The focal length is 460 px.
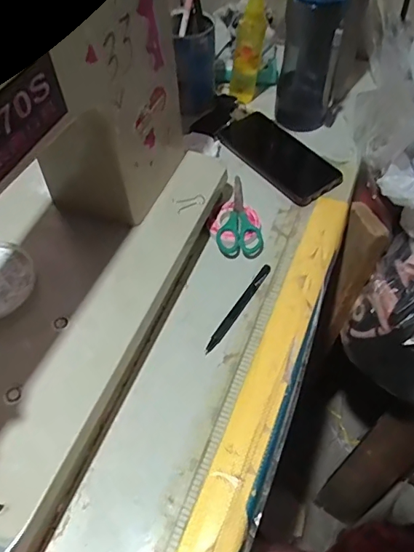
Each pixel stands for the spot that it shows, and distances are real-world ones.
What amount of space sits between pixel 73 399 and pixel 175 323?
136 millimetres

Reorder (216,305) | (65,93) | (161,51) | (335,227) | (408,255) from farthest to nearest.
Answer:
(408,255)
(335,227)
(216,305)
(161,51)
(65,93)

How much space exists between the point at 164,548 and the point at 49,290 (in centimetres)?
25.4

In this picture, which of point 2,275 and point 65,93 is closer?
point 65,93

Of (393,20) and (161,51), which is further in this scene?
(393,20)

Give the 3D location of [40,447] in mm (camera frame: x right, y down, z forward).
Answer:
(-133, 137, 362)

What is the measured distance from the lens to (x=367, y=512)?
0.940 m

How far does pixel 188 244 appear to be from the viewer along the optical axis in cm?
50.3

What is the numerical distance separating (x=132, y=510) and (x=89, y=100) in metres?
0.332

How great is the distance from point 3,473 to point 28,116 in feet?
0.858

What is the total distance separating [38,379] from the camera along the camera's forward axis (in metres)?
0.398

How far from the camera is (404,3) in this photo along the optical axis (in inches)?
27.31

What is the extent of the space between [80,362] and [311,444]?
878 millimetres

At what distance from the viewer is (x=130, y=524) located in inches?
14.74

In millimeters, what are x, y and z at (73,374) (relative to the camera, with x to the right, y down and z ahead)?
(-116, 86, 399)

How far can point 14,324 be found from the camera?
43.1cm

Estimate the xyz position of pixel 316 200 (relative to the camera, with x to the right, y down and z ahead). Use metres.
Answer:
(0.137, -0.093, 0.584)

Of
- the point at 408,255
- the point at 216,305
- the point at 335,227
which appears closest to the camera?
the point at 216,305

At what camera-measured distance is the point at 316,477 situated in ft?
3.561

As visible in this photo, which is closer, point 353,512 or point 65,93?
point 65,93

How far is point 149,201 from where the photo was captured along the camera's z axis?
0.500 metres

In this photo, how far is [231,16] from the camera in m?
0.743

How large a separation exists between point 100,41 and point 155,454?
1.108 feet
